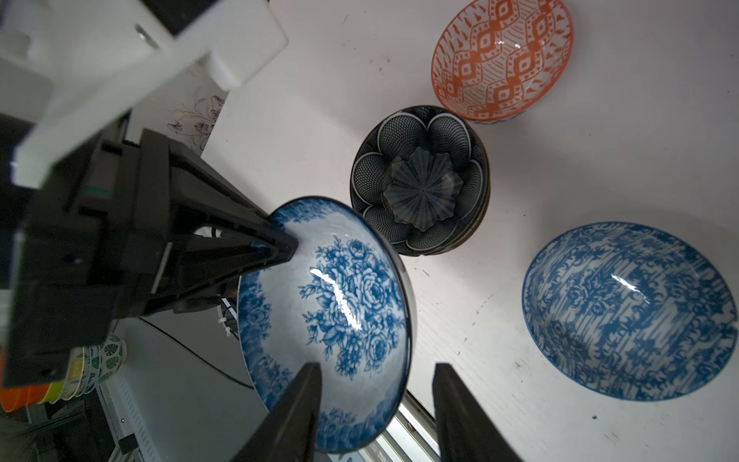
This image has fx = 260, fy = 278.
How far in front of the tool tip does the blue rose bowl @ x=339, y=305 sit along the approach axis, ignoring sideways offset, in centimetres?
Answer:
The along-axis distance from the fingertips to the blue rose bowl @ x=339, y=305 works out to 7.5 centimetres.
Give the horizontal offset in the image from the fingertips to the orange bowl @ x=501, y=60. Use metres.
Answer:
Laterally, the orange bowl @ x=501, y=60 lies away from the gripper tips by 0.136 metres right.
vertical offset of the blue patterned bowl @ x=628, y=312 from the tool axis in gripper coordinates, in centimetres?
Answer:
The up/down move of the end effector in its own frame that lines it up with the blue patterned bowl @ x=628, y=312 is 6.6 centimetres down.
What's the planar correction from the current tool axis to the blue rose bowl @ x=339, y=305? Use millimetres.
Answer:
The alignment correction needed for the blue rose bowl @ x=339, y=305 in gripper coordinates is 23 millimetres left and 35 millimetres down.
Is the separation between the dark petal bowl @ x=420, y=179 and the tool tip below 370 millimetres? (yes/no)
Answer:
yes
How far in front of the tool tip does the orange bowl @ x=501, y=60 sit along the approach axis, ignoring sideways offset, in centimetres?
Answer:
Only counting the approach direction, the orange bowl @ x=501, y=60 is forward of the fingertip plane by 25.9 centimetres.
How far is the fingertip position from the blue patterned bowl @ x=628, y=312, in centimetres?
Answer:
From the end effector fingertips to the blue patterned bowl @ x=628, y=312 it is 24.6 centimetres.
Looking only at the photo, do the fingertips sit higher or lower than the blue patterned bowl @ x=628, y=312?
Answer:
The fingertips are lower in the photo.
